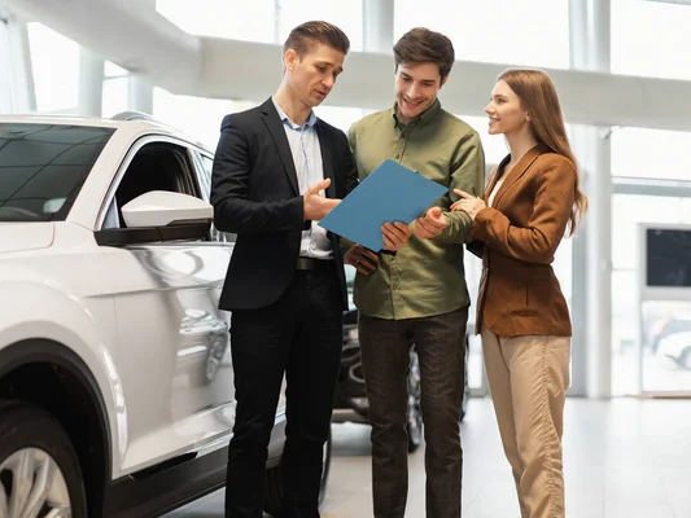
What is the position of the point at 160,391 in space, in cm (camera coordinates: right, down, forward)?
(-52, 37, 275)

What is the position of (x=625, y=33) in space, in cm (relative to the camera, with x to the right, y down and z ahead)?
(336, -272, 1192)

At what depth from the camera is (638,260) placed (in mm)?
11213

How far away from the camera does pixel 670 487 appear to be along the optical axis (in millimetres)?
5185

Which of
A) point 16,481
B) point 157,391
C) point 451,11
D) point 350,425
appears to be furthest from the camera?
point 451,11

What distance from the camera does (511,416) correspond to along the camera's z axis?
3.07 metres

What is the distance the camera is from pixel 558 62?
463 inches

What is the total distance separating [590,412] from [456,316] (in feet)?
22.4

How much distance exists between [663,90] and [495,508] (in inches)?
258

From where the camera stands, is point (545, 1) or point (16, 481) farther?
point (545, 1)

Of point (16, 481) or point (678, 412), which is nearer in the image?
point (16, 481)

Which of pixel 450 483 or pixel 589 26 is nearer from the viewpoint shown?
pixel 450 483

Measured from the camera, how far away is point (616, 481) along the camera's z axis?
5331 millimetres

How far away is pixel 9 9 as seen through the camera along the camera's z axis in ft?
21.1

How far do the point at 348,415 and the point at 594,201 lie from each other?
6136 millimetres

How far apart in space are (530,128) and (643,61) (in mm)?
9485

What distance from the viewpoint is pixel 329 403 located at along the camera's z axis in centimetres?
307

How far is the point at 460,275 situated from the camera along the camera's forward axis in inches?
124

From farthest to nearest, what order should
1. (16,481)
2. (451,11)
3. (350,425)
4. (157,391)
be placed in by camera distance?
(451,11), (350,425), (157,391), (16,481)

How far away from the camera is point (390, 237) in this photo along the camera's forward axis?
285 cm

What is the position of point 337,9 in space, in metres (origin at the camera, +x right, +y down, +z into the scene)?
(-0.09, -2.77, 10.98)

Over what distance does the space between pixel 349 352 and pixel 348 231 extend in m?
3.40

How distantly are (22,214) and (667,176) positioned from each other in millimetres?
10351
